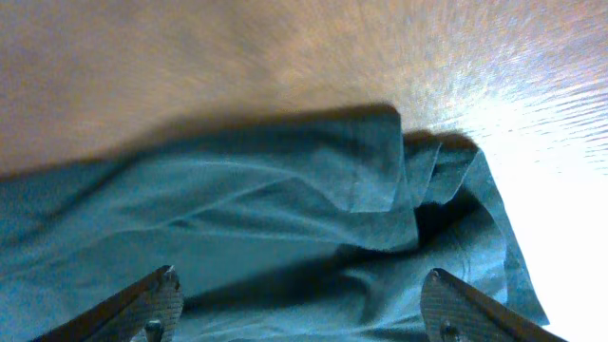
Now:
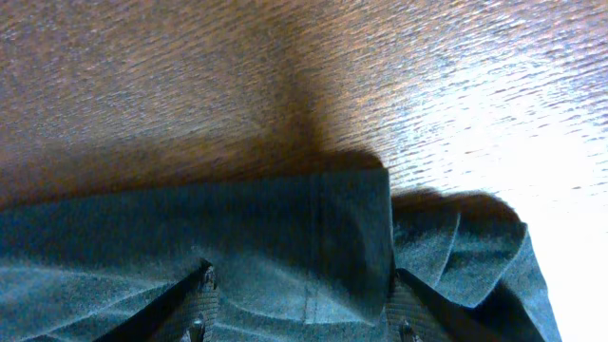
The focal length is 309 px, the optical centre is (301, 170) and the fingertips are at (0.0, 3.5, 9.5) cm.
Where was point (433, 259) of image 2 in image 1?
[426, 165]
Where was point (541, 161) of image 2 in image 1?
[488, 112]
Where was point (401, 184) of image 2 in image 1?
[409, 126]
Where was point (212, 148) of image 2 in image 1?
[301, 100]
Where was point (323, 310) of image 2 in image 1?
[363, 194]
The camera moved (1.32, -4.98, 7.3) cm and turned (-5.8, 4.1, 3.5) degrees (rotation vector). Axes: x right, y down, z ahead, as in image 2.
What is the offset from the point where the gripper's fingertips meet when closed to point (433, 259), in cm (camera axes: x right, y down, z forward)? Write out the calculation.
Same point in image 1: (426, 165)
Lens distortion: small
Corrected for the turn = (426, 165) rotated by (5.8, -4.1, -3.5) degrees = (400, 127)
Parallax in y = 127 − 259 = -132 px
Pixels from centre = 127 − 170 = -43 px
Depth = (focal length × move down − pixels from centre × move ahead) / parallax = (309 × (-4.98) − (-43) × 7.3) / (-132) = (-1538.82 − (-313.9)) / (-132) = -1224.92 / (-132) = 9.3 cm
Right of the camera = (x − centre x) × depth / focal length = (433 − 301) × 9.3 / 309 = 4.0 cm
Down from the camera = (y − centre y) × depth / focal length = (259 − 170) × 9.3 / 309 = 2.7 cm
From the fingertips = (right, down, depth) − fingertips = (4.0, 2.7, 9.3) − (0.0, 3.5, 9.5) = (4.0, -0.8, -0.2) cm
If I closed now, would that point be between the fingertips? maybe
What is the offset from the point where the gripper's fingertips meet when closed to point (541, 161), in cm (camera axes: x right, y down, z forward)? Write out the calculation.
Same point in image 1: (488, 112)
Lens distortion: small
Corrected for the turn = (488, 112) rotated by (5.8, -4.1, -3.5) degrees = (459, 71)
Parallax in y = 71 − 161 = -90 px
Pixels from centre = 71 − 170 = -99 px
Depth = (focal length × move down − pixels from centre × move ahead) / parallax = (309 × (-4.98) − (-99) × 7.3) / (-90) = (-1538.82 − (-722.7)) / (-90) = -816.12 / (-90) = 9.1 cm
Right of the camera ≈ 7.2 cm
Down from the camera ≈ -0.3 cm
From the fingertips = (right, down, depth) − fingertips = (7.2, -0.3, 9.1) − (0.0, 3.5, 9.5) = (7.2, -3.8, -0.4) cm
If I closed now, would that point be between the fingertips? no
